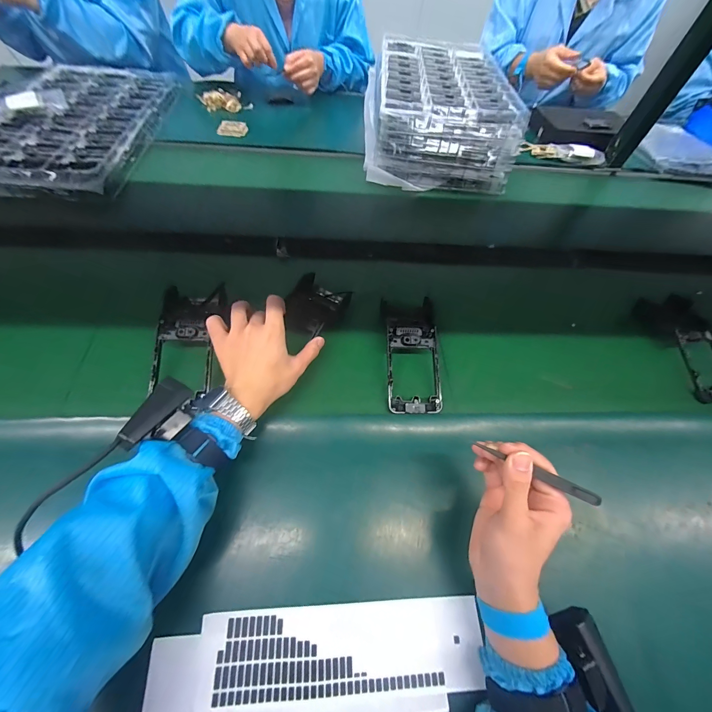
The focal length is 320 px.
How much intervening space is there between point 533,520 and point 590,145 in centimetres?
95.7

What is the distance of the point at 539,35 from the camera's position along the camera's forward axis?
3.123ft

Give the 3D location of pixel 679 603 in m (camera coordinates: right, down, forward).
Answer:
(0.346, 0.264, 0.340)

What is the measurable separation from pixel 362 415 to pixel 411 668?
0.248 metres

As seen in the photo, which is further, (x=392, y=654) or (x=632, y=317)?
(x=632, y=317)

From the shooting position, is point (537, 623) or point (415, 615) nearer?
point (537, 623)

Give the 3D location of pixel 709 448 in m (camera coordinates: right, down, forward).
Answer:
(0.463, 0.122, 0.417)

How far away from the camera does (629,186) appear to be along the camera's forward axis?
878mm

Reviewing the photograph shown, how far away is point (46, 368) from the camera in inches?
24.74

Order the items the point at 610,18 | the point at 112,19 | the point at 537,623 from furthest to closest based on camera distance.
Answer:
the point at 610,18 → the point at 112,19 → the point at 537,623

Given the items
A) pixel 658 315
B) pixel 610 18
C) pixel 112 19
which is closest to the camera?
pixel 658 315

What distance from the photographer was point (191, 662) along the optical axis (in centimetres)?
28.7

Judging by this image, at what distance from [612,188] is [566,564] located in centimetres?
97.9

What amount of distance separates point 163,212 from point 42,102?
1.045ft

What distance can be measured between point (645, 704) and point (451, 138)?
0.848 metres

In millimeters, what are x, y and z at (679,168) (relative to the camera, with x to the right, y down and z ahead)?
(818, -474, 806)

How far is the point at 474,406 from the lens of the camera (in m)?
0.434

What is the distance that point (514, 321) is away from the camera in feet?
1.744

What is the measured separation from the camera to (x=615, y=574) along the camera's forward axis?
0.348 m

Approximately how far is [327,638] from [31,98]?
103.8cm

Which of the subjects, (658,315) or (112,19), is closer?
(658,315)

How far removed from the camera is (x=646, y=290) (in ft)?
1.825

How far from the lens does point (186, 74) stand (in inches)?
41.24
